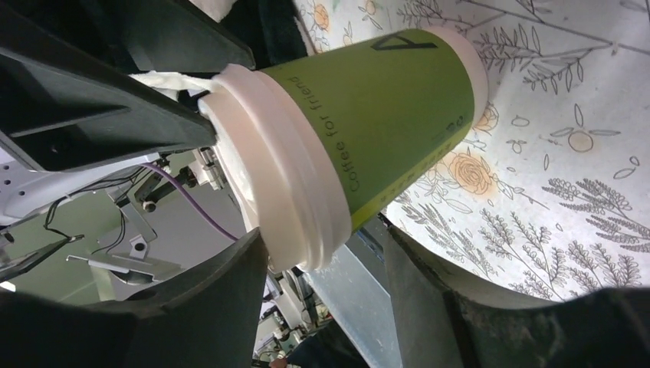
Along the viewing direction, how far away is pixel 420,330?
9.0 cm
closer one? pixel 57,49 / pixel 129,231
pixel 57,49
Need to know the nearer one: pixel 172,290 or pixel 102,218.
pixel 172,290
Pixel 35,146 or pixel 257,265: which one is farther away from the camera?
pixel 35,146
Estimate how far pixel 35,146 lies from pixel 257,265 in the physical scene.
11.4 cm
